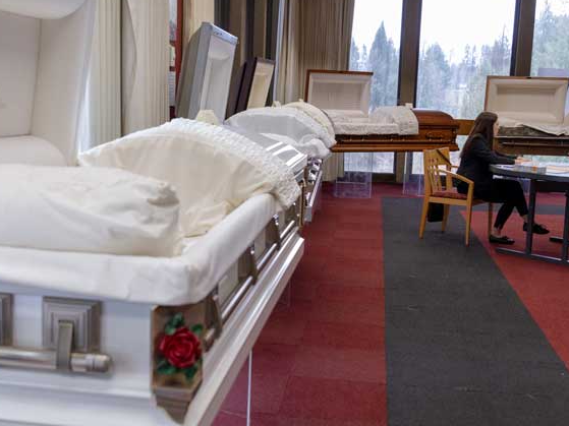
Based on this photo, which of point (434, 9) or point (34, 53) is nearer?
point (34, 53)

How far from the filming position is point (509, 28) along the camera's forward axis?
407 inches

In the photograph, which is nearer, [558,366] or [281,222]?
[281,222]

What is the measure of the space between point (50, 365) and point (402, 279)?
4.23 m

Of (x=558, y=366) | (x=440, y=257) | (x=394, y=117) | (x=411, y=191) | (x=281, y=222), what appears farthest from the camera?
(x=411, y=191)

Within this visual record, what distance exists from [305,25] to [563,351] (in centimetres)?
714

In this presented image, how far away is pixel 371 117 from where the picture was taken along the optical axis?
858 cm

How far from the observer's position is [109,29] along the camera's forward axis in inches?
138

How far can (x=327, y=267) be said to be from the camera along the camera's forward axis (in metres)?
5.47

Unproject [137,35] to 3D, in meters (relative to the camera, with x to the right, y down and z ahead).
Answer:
(-0.77, -0.93, 3.68)

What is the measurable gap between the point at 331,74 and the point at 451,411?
6.60 m

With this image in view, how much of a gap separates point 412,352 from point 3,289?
2.79 metres

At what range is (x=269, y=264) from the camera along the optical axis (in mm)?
2100

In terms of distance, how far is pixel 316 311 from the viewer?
4.32 metres

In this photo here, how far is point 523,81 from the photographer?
30.0ft

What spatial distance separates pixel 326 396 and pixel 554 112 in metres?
7.32

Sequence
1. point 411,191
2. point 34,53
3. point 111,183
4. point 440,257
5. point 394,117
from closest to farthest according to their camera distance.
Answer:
point 111,183 < point 34,53 < point 440,257 < point 394,117 < point 411,191

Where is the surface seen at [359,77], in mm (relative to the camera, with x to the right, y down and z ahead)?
(960, -1728, 9096)

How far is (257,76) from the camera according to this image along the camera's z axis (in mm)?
5832

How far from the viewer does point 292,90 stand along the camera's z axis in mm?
9419

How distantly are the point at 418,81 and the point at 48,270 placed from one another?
9.92 meters

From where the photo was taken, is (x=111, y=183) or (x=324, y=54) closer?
(x=111, y=183)

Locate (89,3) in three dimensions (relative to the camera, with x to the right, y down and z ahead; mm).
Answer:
(-585, -627, 2104)
